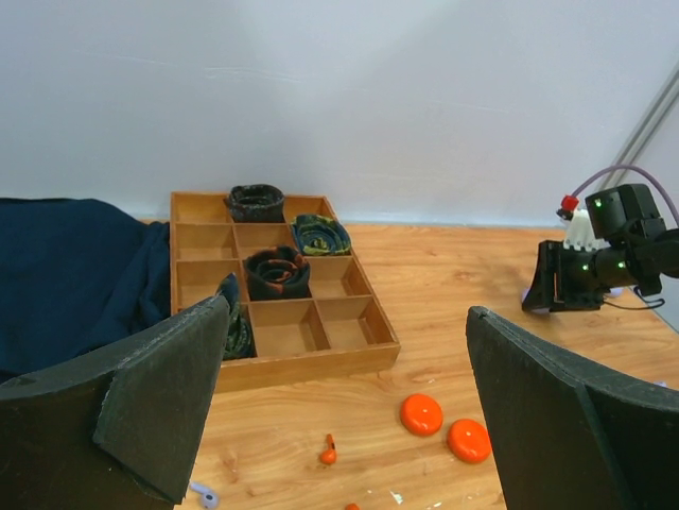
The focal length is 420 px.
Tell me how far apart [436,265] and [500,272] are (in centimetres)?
12.9

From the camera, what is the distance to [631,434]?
2.42 inches

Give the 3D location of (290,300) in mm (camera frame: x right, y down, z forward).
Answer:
(-71, 52, 526)

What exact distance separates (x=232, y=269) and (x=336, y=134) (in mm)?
292

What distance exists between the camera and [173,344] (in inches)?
4.14

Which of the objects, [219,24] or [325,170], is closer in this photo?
[219,24]

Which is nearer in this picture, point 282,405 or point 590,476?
point 590,476

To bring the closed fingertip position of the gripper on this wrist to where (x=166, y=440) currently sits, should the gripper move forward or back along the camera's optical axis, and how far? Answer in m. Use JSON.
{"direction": "back", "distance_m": 0.047}

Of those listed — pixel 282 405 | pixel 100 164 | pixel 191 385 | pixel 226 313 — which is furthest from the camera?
pixel 100 164

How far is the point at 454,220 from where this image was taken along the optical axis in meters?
0.90

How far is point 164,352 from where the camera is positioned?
100 millimetres

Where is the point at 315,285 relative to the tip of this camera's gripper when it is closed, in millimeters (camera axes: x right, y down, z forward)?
(-45, 21, 473)

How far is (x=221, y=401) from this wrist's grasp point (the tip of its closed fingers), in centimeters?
35.7

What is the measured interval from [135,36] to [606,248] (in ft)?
2.23

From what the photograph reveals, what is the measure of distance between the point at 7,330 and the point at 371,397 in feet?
1.32

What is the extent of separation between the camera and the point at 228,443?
416 millimetres

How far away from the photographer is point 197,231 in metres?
0.61

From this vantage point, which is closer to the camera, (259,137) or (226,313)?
(226,313)

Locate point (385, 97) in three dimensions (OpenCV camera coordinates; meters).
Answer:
(0.065, -0.265, 0.679)

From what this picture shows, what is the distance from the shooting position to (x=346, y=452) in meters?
0.44

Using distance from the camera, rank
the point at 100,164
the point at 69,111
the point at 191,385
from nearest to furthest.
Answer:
the point at 191,385, the point at 69,111, the point at 100,164

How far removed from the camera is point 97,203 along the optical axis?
591 mm

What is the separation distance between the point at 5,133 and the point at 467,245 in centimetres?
76.4

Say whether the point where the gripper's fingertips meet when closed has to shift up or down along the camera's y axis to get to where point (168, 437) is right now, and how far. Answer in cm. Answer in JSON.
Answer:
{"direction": "down", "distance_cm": 2.6}

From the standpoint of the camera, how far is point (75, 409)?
6.8 cm

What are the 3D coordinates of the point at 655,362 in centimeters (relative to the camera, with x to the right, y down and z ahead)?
(49.7, 16.7, 65.8)

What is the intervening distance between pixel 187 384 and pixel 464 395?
47.7 centimetres
